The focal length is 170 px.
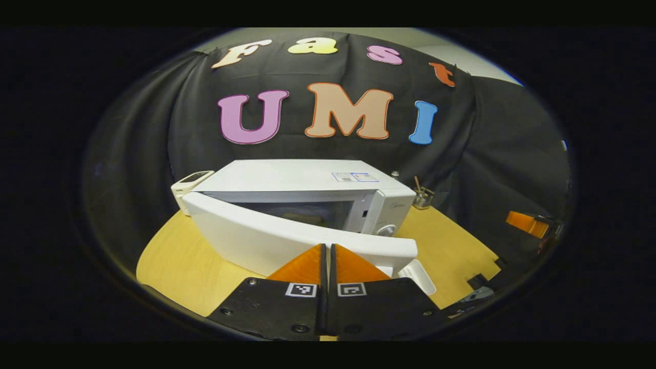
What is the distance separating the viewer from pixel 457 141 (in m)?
0.62

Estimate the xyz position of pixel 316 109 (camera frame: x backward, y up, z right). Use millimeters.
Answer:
(-552, 323, -45)

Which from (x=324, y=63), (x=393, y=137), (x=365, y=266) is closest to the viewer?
(x=365, y=266)

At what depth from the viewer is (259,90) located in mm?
491

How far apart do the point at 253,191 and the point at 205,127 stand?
0.59 meters

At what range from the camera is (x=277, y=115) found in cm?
54.6

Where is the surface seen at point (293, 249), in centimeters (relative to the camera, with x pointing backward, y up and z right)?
(-16.3, -7.8, -3.8)

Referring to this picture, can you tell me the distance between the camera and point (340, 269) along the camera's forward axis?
95 mm

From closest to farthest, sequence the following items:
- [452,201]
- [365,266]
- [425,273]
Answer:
[365,266] < [425,273] < [452,201]

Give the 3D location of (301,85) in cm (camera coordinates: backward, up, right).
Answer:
(-50.1, 42.9, -10.3)

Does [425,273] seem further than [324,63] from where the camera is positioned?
No

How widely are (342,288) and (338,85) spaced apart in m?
0.67

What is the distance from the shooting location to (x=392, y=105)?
0.58 meters

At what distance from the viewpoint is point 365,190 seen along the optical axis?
28.4 cm

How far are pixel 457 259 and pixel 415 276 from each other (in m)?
0.21

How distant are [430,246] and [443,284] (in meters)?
0.17

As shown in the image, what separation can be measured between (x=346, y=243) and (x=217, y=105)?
74.0cm

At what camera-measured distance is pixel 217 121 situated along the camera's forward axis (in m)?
0.52

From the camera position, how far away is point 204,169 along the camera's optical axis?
23.57 inches

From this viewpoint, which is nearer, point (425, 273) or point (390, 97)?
point (425, 273)

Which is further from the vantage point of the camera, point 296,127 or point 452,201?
point 452,201

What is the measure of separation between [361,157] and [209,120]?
690 millimetres

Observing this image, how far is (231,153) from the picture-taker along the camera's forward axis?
59.7 centimetres
